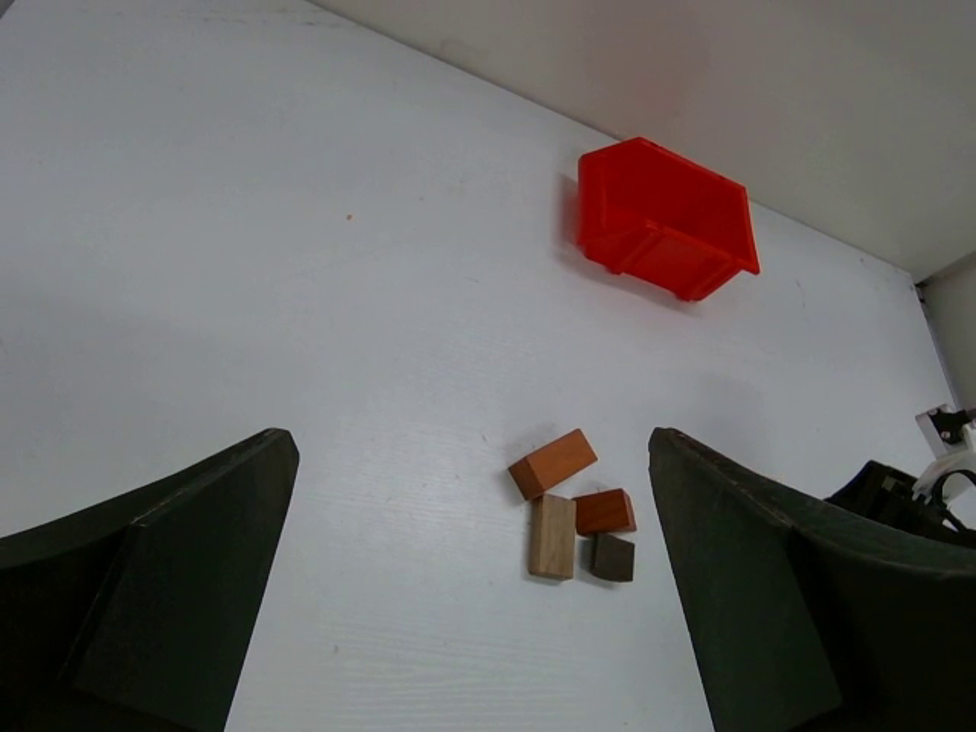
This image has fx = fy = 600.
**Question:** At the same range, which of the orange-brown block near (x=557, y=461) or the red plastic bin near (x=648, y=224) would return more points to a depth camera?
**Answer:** The red plastic bin.

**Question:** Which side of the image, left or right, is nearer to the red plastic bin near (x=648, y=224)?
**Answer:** Right.

